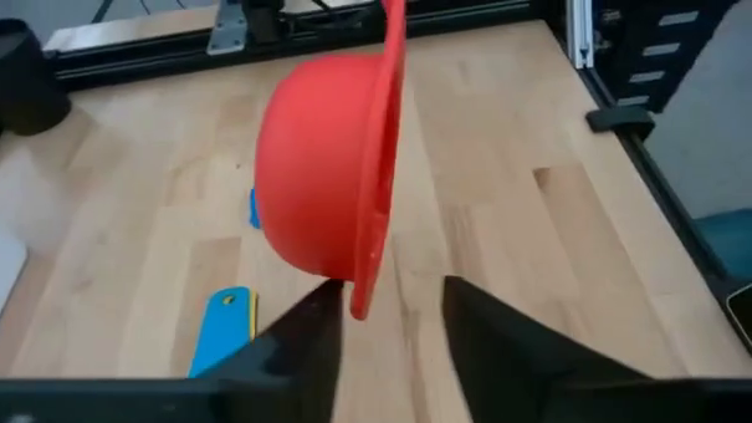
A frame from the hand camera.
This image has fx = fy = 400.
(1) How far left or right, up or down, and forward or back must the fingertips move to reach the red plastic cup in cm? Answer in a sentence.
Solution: The gripper-frame move from the fingertips to the red plastic cup is 1.7 cm to the left, 3.9 cm up and 0.7 cm back.
